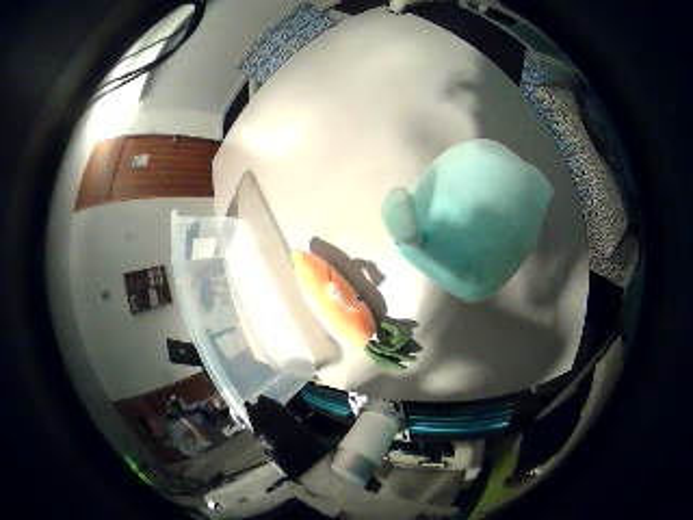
What is the Euclidean distance between the point at [486, 230] and the point at [291, 213]? Give it in inches.
Answer: 11.0 inches
Is the point at [410, 380] less than 5.7 inches away from where the picture was taken?
Answer: no
Camera distance of the point at [343, 148]? Give it in inches.
Answer: 8.3 inches
is the point at [486, 230] closer than 6 inches to the camera
Answer: yes
